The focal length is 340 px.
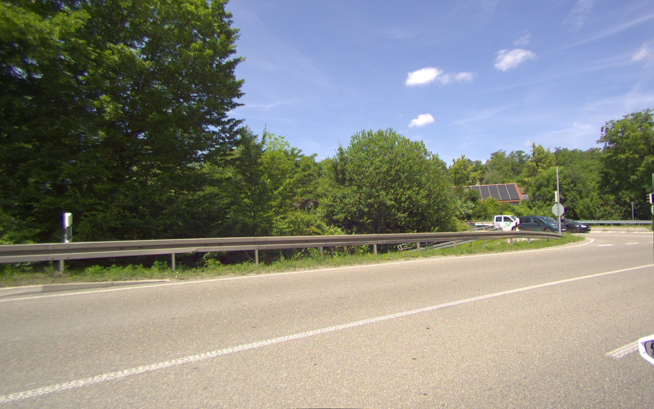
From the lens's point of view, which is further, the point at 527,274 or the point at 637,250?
the point at 637,250

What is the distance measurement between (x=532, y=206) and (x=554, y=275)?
187 feet

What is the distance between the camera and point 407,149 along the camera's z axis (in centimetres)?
2248

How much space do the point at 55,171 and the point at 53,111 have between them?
1.48 m

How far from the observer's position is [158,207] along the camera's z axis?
10.7 m

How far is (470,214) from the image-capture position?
58.8 m

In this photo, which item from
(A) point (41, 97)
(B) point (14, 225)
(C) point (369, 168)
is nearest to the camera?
(B) point (14, 225)

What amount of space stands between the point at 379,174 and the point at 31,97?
16.5 meters

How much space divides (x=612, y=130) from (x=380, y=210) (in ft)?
146

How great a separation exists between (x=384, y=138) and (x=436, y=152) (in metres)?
3.40

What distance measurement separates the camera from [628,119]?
4858cm

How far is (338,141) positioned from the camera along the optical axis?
23.3 m

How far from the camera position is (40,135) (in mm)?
8911

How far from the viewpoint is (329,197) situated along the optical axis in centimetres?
2120

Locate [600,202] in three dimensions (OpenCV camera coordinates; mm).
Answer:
(37487, -547, 46485)

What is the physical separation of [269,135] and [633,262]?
3226 cm

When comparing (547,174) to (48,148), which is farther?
(547,174)

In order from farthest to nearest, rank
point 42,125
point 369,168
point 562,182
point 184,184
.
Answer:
point 562,182
point 369,168
point 184,184
point 42,125

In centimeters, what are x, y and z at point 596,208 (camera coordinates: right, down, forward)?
(3697, 18, 4634)

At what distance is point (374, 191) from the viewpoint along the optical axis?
20.3 metres

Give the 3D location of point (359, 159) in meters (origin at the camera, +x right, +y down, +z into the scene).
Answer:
(1.91, -2.96, 21.72)

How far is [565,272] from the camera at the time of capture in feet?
26.8

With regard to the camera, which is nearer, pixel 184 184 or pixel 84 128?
pixel 84 128
